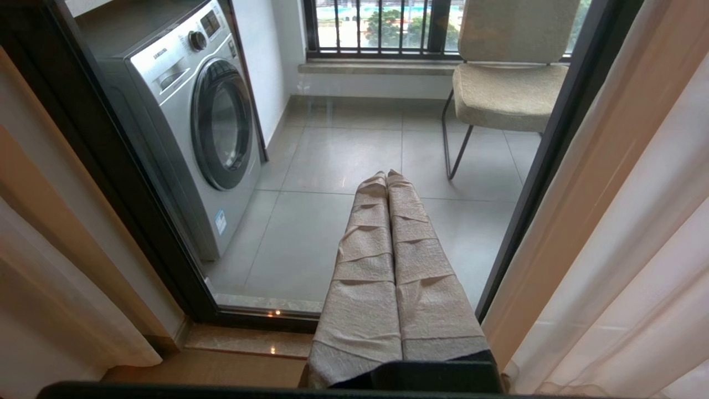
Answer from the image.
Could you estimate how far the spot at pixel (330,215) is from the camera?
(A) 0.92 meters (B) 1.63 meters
B
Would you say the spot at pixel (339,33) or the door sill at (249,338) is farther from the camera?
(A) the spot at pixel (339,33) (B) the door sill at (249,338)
A
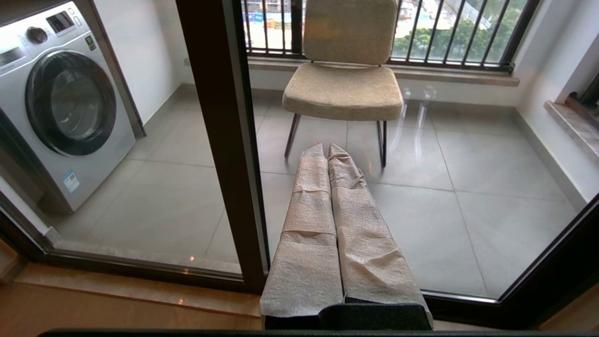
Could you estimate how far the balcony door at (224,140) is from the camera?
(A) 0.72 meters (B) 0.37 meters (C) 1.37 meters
A
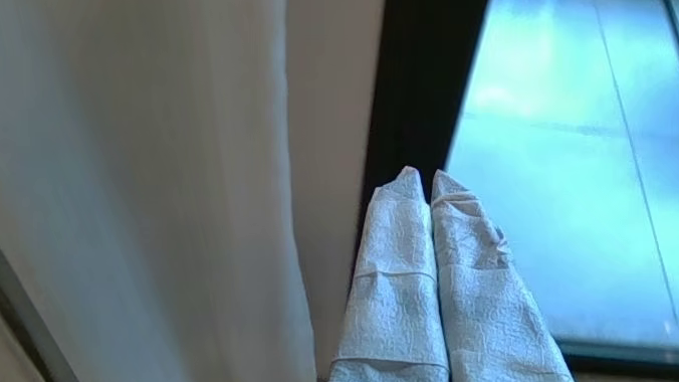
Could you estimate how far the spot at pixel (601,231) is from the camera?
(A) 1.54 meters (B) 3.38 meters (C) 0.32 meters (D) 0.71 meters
A
